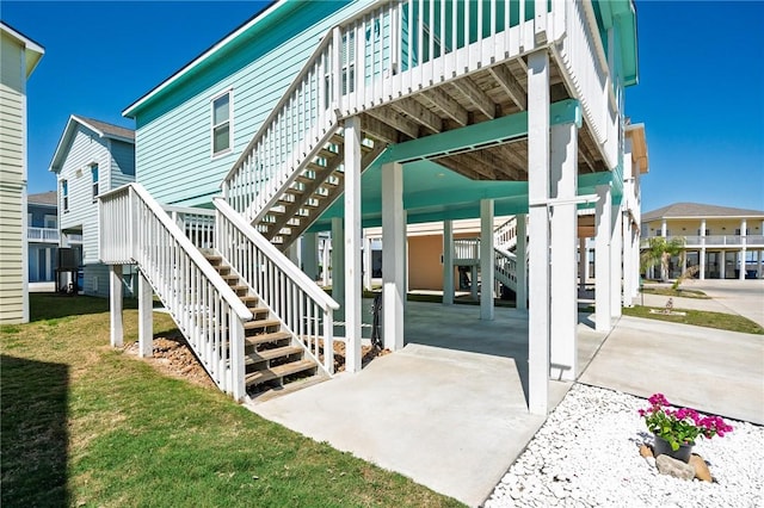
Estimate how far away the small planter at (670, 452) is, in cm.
259.7
